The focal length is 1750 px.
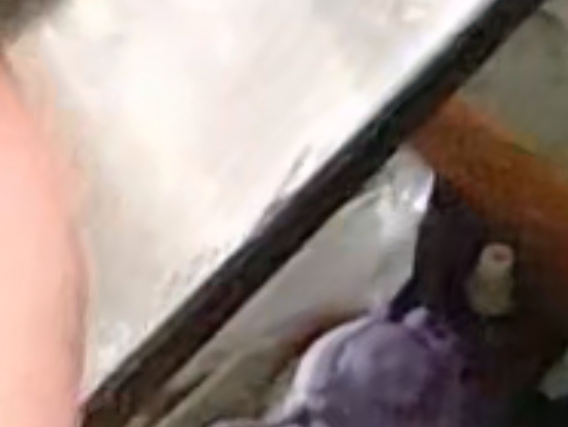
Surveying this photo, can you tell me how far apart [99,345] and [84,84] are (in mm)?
56

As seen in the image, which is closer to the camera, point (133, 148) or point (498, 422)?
point (133, 148)

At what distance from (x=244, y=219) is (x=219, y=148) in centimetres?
1.6

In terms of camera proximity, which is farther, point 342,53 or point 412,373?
point 412,373

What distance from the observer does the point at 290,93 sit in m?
0.347

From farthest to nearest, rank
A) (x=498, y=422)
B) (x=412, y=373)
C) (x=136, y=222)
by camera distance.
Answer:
(x=498, y=422) → (x=412, y=373) → (x=136, y=222)

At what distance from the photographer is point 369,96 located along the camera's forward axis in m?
0.348

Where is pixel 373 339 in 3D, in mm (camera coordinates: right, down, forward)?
(33, 47, 655)

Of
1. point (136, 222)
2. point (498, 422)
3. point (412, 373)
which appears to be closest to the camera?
point (136, 222)

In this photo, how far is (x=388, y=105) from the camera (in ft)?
1.139

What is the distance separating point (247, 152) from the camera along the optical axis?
1.117 feet

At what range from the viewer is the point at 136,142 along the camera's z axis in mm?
340

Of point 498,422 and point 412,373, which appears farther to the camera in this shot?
point 498,422

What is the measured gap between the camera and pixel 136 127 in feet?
1.120

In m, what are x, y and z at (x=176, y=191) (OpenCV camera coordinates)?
(-0.020, -0.004, 0.336)

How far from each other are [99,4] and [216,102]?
0.034m

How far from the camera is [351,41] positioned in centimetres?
35.3

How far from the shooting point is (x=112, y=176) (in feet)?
1.101

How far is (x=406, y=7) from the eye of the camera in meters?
0.358

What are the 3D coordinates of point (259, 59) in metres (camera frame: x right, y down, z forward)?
(-0.005, -0.031, 0.351)

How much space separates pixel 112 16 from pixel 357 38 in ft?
0.162
